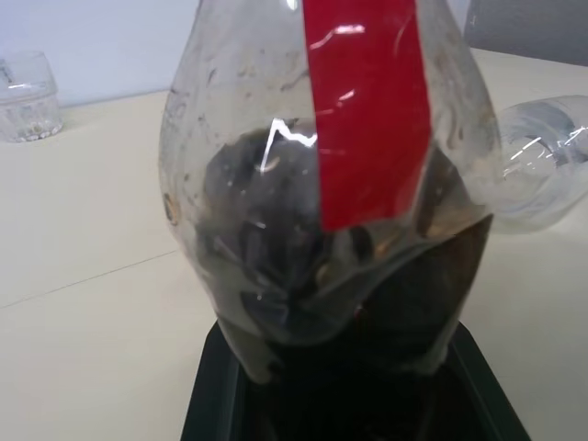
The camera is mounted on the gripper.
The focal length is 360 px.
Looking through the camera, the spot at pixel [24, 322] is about 18 centimetres away.
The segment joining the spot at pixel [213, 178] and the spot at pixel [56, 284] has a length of 13 centimetres.
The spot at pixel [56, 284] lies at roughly 20 centimetres from the camera.
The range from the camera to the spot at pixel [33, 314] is 18 centimetres.
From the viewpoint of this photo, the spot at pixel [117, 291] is 20 centimetres away.
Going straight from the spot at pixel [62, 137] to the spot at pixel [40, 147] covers 3 centimetres.
